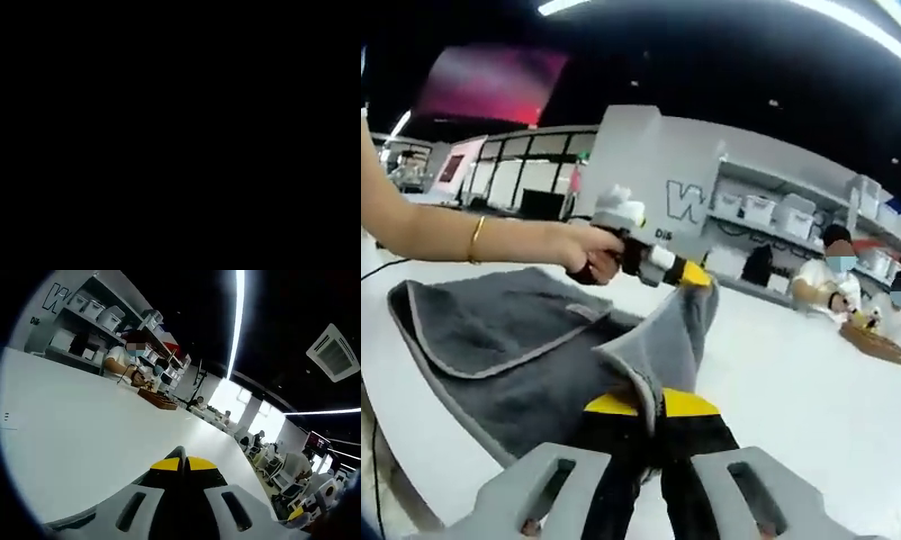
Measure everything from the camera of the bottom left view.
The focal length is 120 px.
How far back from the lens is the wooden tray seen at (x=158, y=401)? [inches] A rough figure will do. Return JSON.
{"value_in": 33}
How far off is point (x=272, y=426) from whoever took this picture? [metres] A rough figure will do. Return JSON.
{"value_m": 4.75}
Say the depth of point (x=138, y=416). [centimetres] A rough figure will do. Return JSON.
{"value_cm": 46}
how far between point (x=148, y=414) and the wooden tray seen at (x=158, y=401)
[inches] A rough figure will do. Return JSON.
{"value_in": 11}
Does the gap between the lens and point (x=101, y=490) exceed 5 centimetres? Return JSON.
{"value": true}
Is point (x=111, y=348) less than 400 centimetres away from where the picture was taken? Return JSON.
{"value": true}
